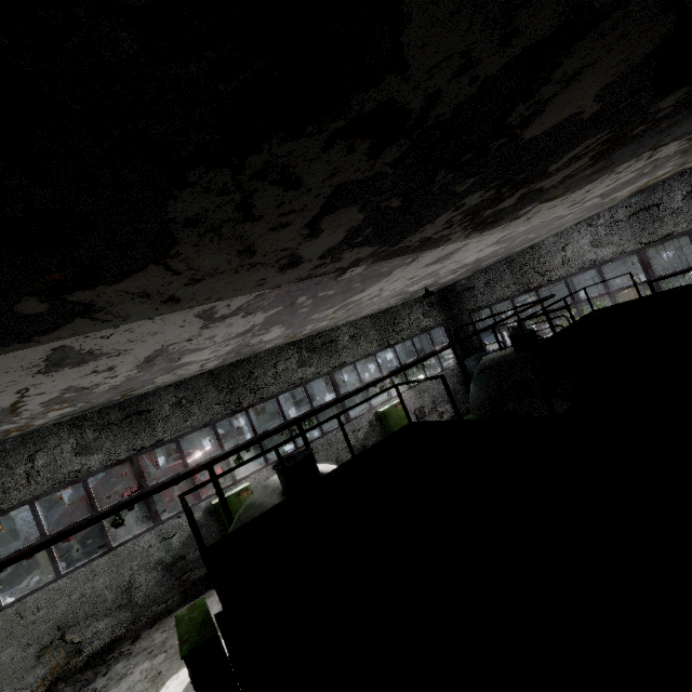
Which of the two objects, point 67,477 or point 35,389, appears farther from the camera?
point 67,477

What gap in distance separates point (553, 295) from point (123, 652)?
19292mm

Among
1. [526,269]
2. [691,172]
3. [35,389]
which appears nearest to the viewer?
[35,389]

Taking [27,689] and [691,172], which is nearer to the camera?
[27,689]

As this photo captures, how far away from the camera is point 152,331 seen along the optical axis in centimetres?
503

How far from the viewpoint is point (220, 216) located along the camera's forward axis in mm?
2678

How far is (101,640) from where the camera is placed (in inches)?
398

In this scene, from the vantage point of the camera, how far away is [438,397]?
18.4m

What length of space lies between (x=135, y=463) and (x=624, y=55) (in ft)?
46.2

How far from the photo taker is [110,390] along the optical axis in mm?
8742

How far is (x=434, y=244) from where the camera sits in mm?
6930

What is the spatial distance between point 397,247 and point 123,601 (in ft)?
42.7

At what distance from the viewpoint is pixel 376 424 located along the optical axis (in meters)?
16.2

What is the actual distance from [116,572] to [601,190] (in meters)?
17.3

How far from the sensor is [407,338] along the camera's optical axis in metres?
18.3

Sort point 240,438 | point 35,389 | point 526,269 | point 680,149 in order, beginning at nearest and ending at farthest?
point 35,389 → point 680,149 → point 526,269 → point 240,438

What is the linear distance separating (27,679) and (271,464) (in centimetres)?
827

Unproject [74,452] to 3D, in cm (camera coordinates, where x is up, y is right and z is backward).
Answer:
(-330, -842, -1072)

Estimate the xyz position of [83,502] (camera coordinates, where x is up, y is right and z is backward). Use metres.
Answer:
(-7.65, -12.84, -16.94)

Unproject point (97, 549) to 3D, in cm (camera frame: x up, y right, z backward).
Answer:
(-1046, -1273, -1775)

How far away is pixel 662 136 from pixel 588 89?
424cm

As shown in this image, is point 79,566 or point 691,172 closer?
point 79,566

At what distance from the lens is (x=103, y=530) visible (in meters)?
10.7
